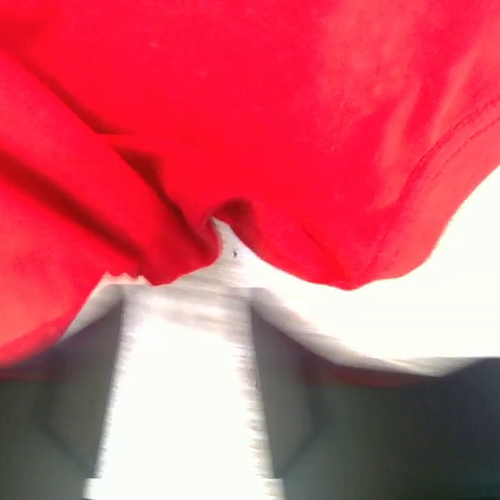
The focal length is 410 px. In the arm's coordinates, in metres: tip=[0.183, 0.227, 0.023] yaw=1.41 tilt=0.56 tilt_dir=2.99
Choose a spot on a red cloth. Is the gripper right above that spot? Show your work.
Red cloth: at (49, 145)
Where the gripper would land: (184, 282)
Error right in the picture ≈ -0.043 m
Error up in the picture ≈ 0.055 m
Picture right, in the arm's axes = (cos(yaw), sin(yaw)) = (cos(1.41), sin(1.41)) = (0.160, 0.987)
Picture up, in the arm's axes = (-sin(yaw), cos(yaw)) = (-0.987, 0.160)
Move = error right × picture right + error up × picture up = -0.043 × (0.160, 0.987) + 0.055 × (-0.987, 0.160) = (-0.061, -0.034) m
Goal = tip + move = (0.183, 0.227) + (-0.061, -0.034) = (0.122, 0.193) m
Distance to move = √((-0.061)² + (-0.034)²) = 0.070 m
Lined up (within 0.02 m)? 0.070 ≥ 0.02, so no
